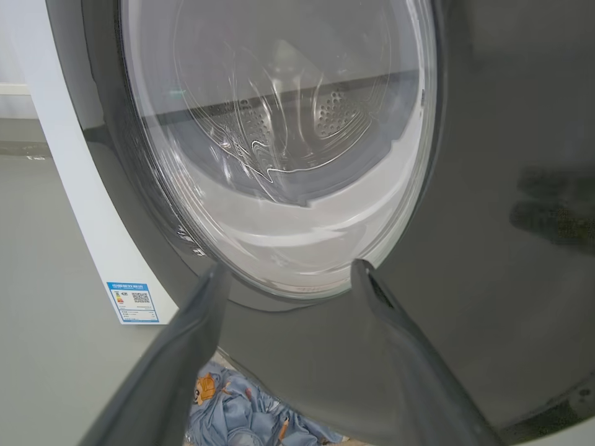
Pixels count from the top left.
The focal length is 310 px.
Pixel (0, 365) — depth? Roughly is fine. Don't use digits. Forty-eight centimetres.
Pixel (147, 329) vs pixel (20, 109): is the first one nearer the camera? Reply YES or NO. YES.
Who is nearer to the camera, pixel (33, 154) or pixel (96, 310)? Pixel (96, 310).
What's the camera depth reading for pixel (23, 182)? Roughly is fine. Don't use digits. Ninety-five centimetres.
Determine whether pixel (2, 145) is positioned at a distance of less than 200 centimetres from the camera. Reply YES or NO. YES.
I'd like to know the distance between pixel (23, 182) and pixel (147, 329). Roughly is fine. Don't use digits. Seventy-nine centimetres.
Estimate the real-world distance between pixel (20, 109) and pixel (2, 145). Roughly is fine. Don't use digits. Twenty-three centimetres.
